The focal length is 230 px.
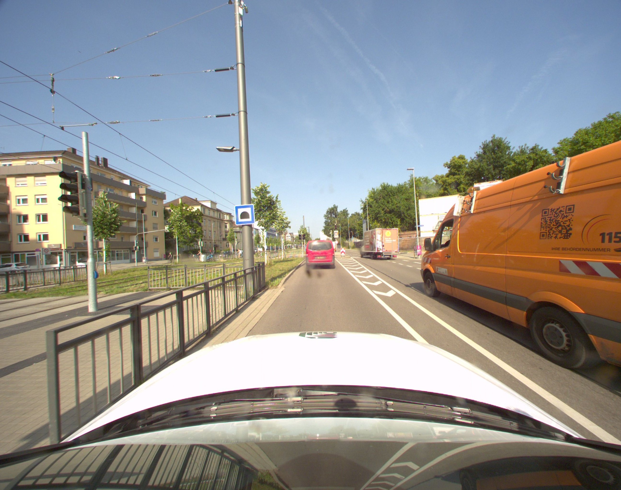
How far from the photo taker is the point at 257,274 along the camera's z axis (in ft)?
23.7

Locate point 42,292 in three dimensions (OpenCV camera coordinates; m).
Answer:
(-12.26, 2.17, 10.47)

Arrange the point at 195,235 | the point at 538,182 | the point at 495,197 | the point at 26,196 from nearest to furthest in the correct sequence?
the point at 538,182 → the point at 495,197 → the point at 26,196 → the point at 195,235

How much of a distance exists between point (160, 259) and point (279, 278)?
176ft

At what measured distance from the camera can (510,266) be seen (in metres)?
3.54

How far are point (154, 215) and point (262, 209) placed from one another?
47.8 meters

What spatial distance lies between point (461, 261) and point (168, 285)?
1089 centimetres

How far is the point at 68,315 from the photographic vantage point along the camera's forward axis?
18.4 feet

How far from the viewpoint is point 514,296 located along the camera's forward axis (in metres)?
3.47

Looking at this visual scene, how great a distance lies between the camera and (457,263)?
5.02 metres

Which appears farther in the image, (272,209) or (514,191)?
(272,209)

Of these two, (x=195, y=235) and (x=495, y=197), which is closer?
(x=495, y=197)

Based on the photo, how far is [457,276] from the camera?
16.5 feet

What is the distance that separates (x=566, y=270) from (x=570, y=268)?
0.13 meters

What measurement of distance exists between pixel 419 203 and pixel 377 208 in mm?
14183

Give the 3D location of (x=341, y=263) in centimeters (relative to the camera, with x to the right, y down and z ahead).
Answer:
(215, 157, 1889)

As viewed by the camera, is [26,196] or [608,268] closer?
[608,268]

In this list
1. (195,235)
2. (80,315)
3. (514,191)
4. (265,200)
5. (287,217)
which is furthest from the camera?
(195,235)

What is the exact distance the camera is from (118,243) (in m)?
41.3

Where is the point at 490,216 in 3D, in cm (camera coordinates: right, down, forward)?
(308, -46, 407)

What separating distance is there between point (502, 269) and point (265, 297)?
18.5 feet

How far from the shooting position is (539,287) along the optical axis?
3031 millimetres

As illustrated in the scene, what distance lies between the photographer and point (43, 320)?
528 cm
